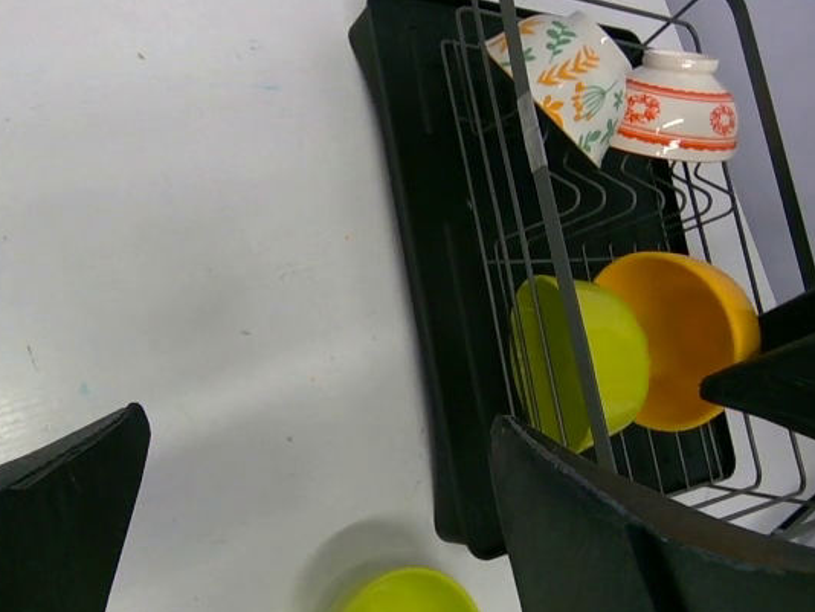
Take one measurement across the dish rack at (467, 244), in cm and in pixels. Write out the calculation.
Physical size ≈ 30.2 cm
Edges: (410, 291), (801, 222)
Apparent size = √((801 − 410)² + (291 − 222)²) = 397 px
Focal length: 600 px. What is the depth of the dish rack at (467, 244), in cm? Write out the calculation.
Distance from the camera = focal length × physical size ÷ apparent size = 600 × 30.2 ÷ 397 = 45.6 cm
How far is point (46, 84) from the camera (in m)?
0.362
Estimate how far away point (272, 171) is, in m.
0.420
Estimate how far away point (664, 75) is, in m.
0.413
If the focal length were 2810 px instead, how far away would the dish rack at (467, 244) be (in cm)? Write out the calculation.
Distance from the camera = focal length × physical size ÷ apparent size = 2810 × 30.2 ÷ 397 = 213.8 cm
